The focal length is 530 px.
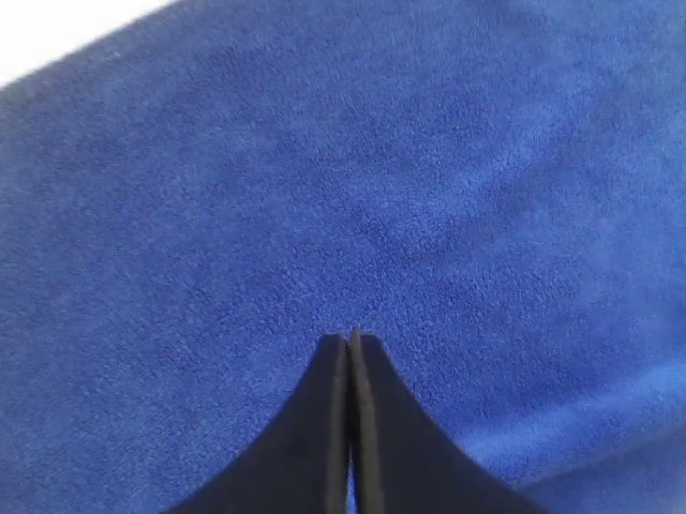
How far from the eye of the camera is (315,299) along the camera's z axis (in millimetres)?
178

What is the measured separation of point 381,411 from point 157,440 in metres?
0.11

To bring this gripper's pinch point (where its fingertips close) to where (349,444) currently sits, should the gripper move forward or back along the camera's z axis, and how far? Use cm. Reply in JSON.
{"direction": "back", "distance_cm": 2.8}

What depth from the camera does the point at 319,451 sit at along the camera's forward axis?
0.07 metres

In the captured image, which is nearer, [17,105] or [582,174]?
[17,105]

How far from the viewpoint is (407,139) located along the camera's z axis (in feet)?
0.62

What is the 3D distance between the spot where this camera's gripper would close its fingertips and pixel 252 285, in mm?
63

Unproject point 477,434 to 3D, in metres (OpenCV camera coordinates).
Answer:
(0.049, 0.072, 0.190)

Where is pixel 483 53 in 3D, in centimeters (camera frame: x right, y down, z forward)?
(5.3, -6.7, 19.7)

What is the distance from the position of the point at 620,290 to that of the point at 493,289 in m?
0.05

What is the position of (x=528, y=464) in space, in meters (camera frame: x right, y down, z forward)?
(0.067, 0.083, 0.190)

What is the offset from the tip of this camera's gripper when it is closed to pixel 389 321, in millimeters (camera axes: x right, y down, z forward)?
(15, -1, 65)

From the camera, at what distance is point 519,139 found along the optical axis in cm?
19.8

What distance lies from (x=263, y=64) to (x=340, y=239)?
0.210ft

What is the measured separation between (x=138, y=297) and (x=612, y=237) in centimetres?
17.4

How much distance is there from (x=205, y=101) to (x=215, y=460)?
0.12 m

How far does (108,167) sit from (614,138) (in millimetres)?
186

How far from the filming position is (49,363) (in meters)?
0.16

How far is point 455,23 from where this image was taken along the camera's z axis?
0.19m

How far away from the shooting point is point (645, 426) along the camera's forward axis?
202mm

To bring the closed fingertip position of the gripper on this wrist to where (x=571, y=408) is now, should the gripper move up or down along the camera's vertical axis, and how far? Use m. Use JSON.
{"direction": "down", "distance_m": 0.034}

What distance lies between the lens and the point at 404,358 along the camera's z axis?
0.19 meters

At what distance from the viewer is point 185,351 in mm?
168

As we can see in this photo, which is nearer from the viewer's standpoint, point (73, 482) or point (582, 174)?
point (73, 482)
